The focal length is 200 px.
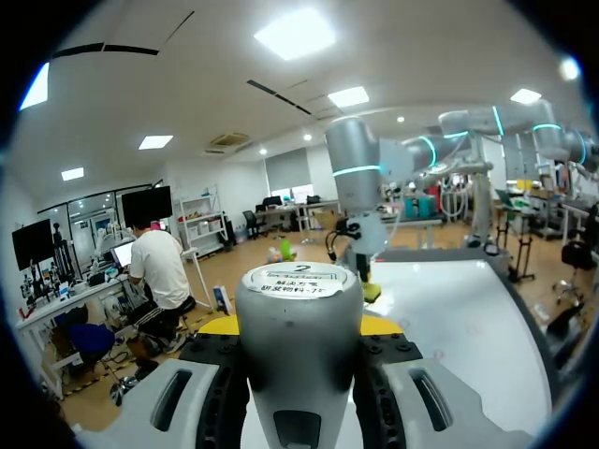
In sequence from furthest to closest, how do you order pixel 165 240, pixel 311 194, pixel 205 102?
pixel 311 194 > pixel 205 102 > pixel 165 240

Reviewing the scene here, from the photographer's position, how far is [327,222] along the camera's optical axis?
12.449ft

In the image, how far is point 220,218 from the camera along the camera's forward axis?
4.807 m

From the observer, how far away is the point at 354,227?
38.2 centimetres

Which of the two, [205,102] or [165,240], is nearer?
[165,240]

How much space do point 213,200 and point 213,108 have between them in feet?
9.419

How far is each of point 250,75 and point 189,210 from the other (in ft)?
11.676

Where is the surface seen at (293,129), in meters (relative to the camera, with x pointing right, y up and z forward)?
(-0.250, 2.291, 4.024)

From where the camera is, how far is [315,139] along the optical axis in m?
4.925

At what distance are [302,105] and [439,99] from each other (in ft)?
8.725

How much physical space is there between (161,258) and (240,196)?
181.42 inches

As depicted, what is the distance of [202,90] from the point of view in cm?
177.5

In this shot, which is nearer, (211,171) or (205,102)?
(205,102)

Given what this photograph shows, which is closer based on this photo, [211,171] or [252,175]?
[211,171]

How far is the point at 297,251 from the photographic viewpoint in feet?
12.498

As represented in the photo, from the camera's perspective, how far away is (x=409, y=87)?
88.63 inches

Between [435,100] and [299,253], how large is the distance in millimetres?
4097

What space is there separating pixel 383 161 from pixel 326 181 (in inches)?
205.78

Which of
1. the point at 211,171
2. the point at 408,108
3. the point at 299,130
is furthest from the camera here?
the point at 211,171

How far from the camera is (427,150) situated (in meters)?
0.351

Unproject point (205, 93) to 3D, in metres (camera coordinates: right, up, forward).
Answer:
(-1.283, 1.797, 1.859)

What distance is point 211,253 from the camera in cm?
455.0

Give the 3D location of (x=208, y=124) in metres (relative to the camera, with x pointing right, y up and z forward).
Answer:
(-1.693, 1.880, 2.820)
